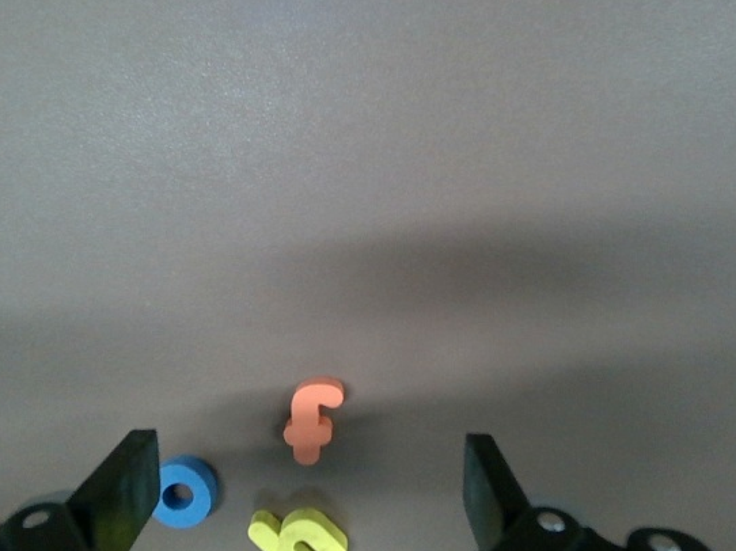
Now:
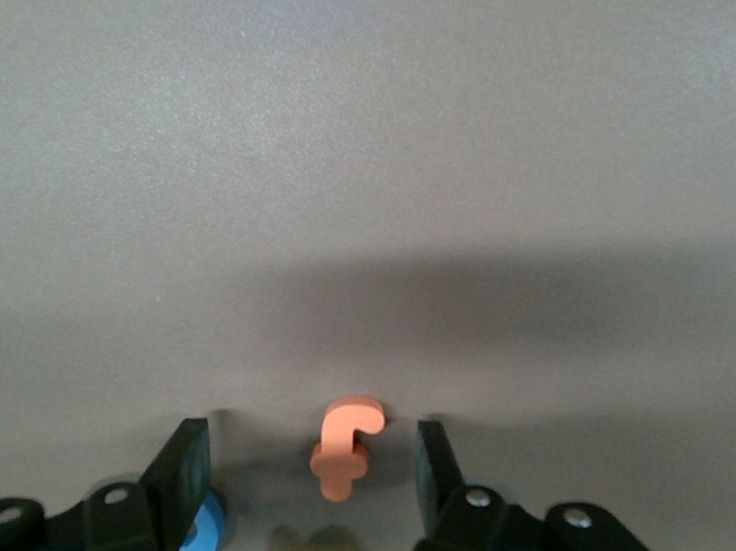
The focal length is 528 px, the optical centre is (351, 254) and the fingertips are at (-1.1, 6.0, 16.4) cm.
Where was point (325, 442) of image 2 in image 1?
[294, 416]
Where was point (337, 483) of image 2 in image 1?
[307, 450]
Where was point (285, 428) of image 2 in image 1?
[262, 404]
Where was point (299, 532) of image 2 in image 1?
[280, 492]
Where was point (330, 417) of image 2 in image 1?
[298, 395]
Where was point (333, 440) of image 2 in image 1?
[301, 414]
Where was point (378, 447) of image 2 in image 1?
[340, 417]
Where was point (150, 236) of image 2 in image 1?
[138, 250]
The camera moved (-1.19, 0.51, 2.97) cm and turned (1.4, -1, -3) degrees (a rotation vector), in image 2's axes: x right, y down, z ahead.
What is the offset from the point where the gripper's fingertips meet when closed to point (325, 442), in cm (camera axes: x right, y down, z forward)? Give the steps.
Same point in image 1: (294, 416)
Lens distortion: small
Without the rotation = (294, 416) rotated by (-1.4, 1, 3) degrees = (294, 427)
Disparity in x = 294 - 325 = -31 px
Pixels from centre = 294 - 351 = -57 px
Depth = (focal length · move right - pixels from centre · move ahead) / disparity = (528 · (-1.19) - (-57) · 2.97) / (-31) = (-628.32 - (-169.29)) / (-31) = -459.03 / (-31) = 14.8 cm
Right of the camera = (x - centre x) · depth / focal length = (325 - 351) · 14.8 / 528 = -0.7 cm
Down from the camera = (y - centre y) · depth / focal length = (442 - 254) · 14.8 / 528 = 5.3 cm
From the fingertips = (right, down, depth) - fingertips = (-0.7, 5.3, 14.8) - (-1.1, 6.0, 16.4) = (0.4, -0.7, -1.6) cm
Would the fingertips close on that exact spot? yes
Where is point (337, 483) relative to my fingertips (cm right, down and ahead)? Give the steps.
Same point in image 1: (307, 450)
Lens distortion: small
Without the rotation = (307, 450) rotated by (-1.4, 1, 3) degrees = (305, 462)
Disparity in x = 305 - 337 = -32 px
Pixels from centre = 305 - 351 = -46 px
Depth = (focal length · move right - pixels from centre · move ahead) / disparity = (528 · (-1.19) - (-46) · 2.97) / (-32) = (-628.32 - (-136.62)) / (-32) = -491.7 / (-32) = 15.4 cm
Right of the camera = (x - centre x) · depth / focal length = (337 - 351) · 15.4 / 528 = -0.4 cm
Down from the camera = (y - centre y) · depth / focal length = (483 - 254) · 15.4 / 528 = 6.7 cm
From the fingertips = (right, down, depth) - fingertips = (-0.4, 6.7, 15.4) - (-1.1, 6.0, 16.4) = (0.7, 0.7, -1.0) cm
Would the fingertips close on that exact spot? yes
